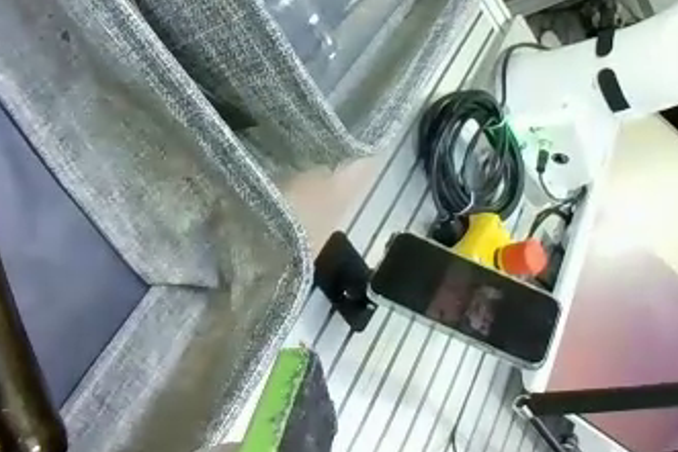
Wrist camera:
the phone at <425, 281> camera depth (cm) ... 62.2
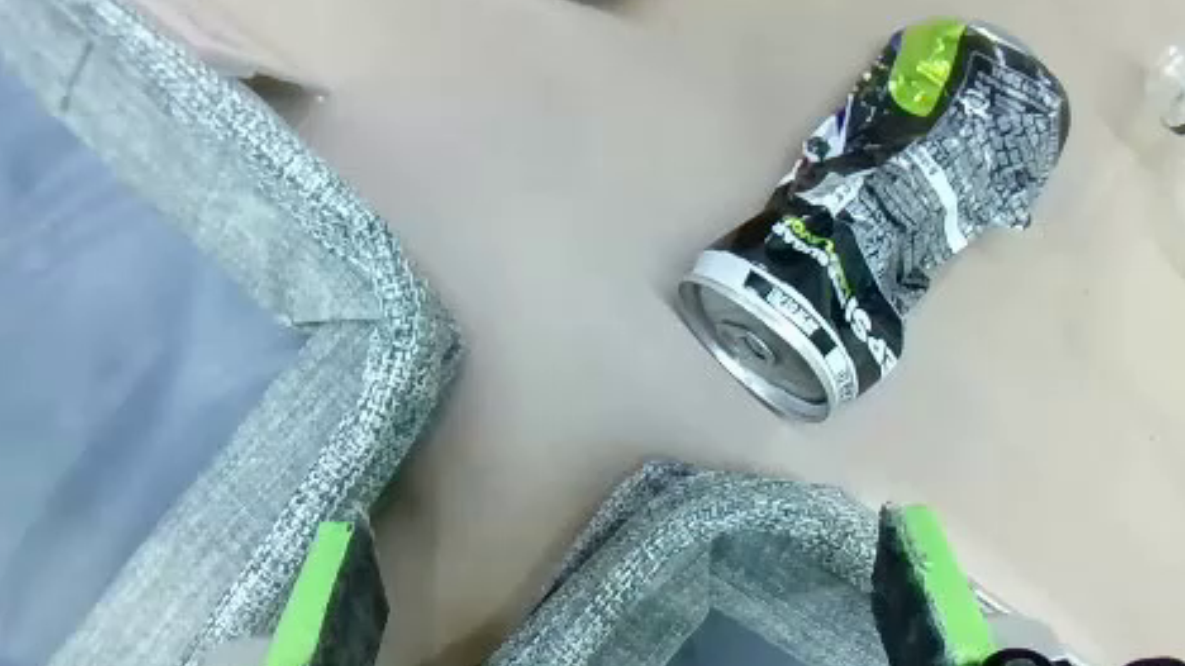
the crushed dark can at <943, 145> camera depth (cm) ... 25.2
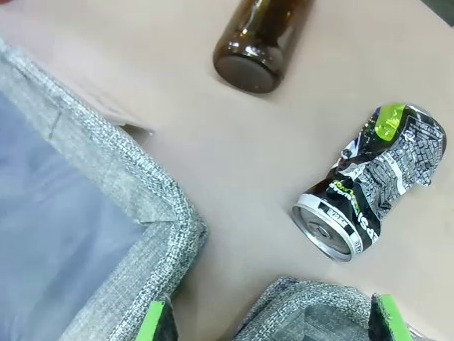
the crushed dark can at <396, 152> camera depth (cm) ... 25.2
